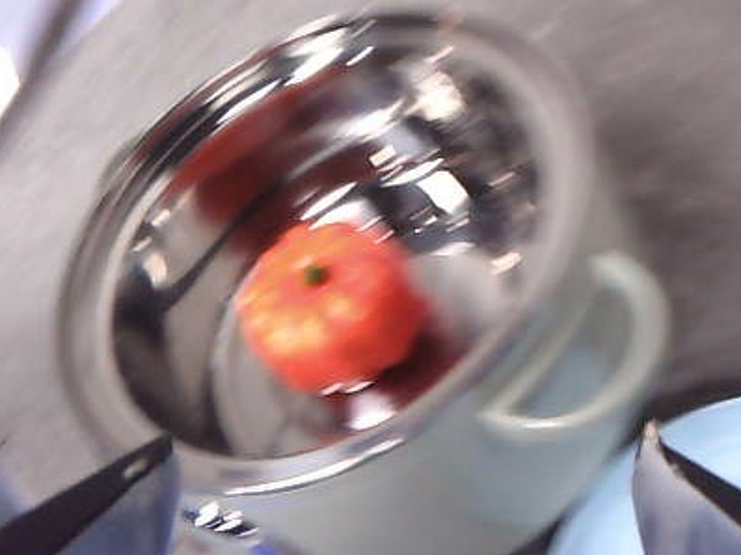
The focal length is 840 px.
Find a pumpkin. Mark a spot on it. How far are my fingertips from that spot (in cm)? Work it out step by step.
Where the fingertips would meet: at (407, 457), depth ≈ 13.4 cm
Pumpkin: at (326, 304), depth ≈ 35.1 cm
Ahead = object depth - fingertip depth = 35.1 - 13.4 = 21.7 cm
Right of the fingertips ≈ -3.4 cm
Down from the fingertips ≈ -2.2 cm
Distance = √(ahead² + right² + down²) = √(21.7² + (-3.4)² + (-2.2)²) = 22.1 cm
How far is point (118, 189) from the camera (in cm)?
38.7
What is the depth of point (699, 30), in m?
0.49
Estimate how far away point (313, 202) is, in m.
0.45
